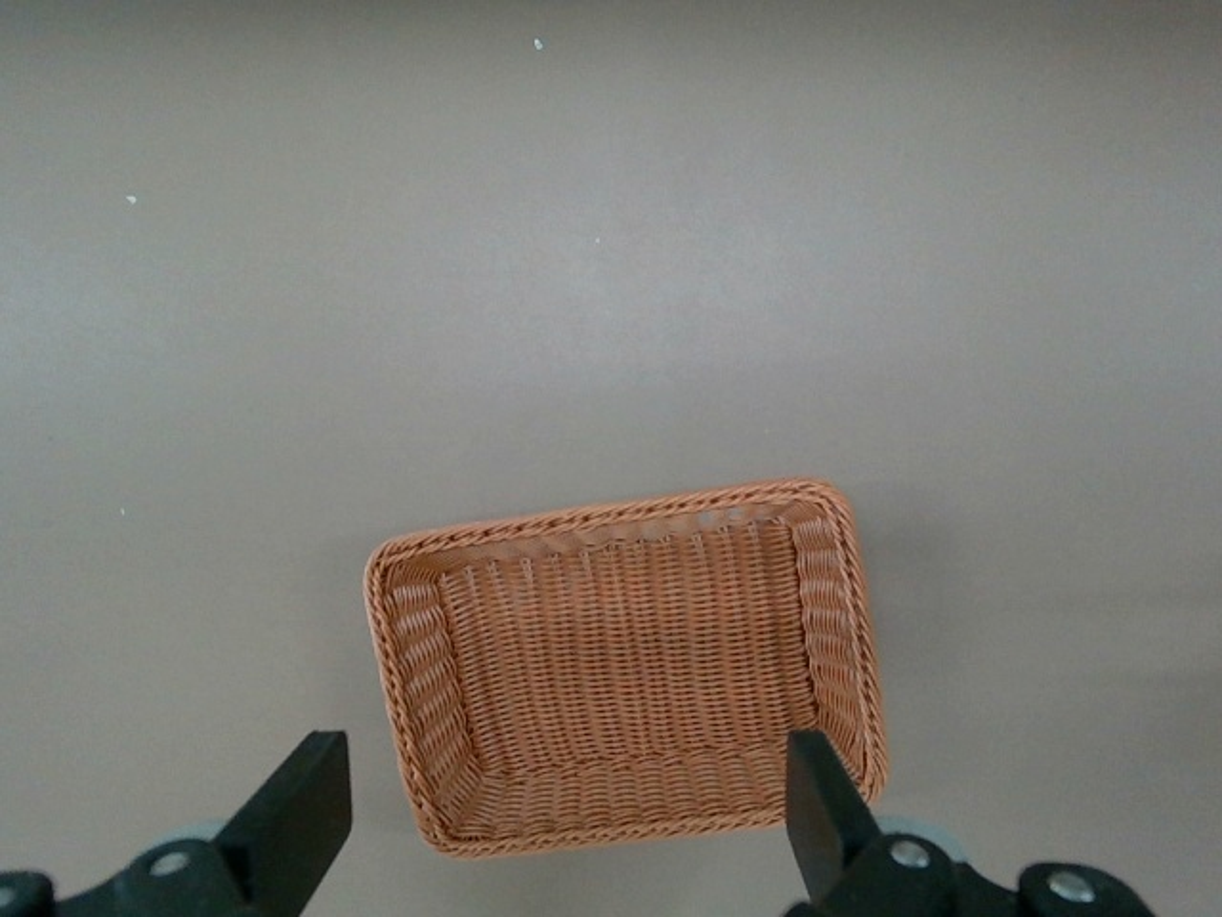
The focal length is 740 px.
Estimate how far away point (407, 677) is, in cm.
53.4
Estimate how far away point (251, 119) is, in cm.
55.0
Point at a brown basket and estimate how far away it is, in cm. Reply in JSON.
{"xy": [604, 669], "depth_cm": 57.1}
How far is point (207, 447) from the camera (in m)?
0.580
